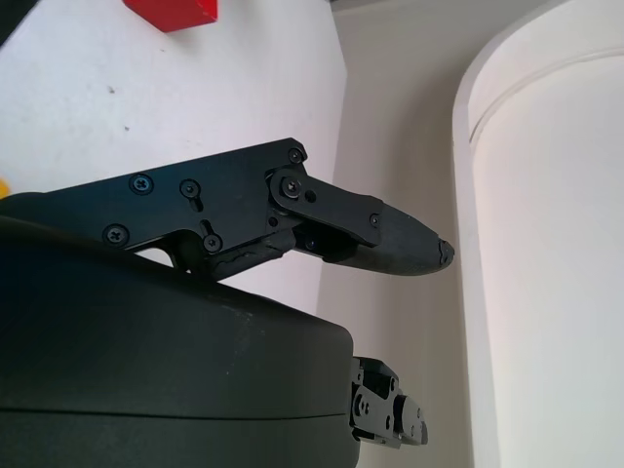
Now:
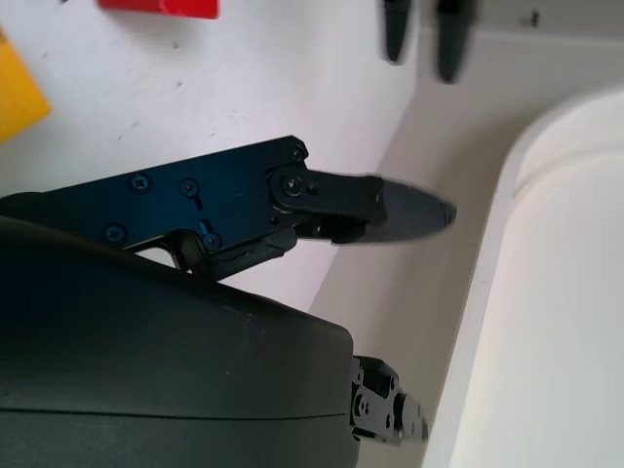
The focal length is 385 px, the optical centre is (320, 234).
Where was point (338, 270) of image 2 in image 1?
[330, 275]
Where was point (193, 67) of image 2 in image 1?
[138, 114]
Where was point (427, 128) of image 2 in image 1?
[372, 115]
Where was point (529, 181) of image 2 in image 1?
[481, 139]
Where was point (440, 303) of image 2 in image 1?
[435, 277]
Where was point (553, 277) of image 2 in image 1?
[530, 221]
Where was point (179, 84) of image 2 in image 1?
[129, 134]
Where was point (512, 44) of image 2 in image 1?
[426, 17]
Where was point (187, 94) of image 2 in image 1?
[139, 141]
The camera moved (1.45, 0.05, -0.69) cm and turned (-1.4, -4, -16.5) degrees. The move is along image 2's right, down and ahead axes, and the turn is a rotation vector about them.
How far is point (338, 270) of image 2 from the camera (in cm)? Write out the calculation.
Same point in image 1: (330, 275)
Lens distortion: small
Without the rotation = (330, 275) rotated by (1.4, 4, 16.5) degrees = (346, 271)
Disparity in x = 346 - 338 = 8 px, too small to triangulate
Depth: about 79.4 cm
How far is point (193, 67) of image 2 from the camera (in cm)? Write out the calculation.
Same point in image 1: (138, 114)
Lens distortion: small
Without the rotation = (138, 114) rotated by (1.4, 4, 16.5) degrees = (210, 65)
Disparity in x = 210 - 193 = 17 px
Pixels from centre = 210 - 320 = -110 px
Depth = (focal length * move right - pixels from centre * move ahead) / disparity = (385 * 1.45 - (-110) * (-0.69)) / 17 = (558.25 - 75.9) / 17 = 482.35 / 17 = 28.4 cm
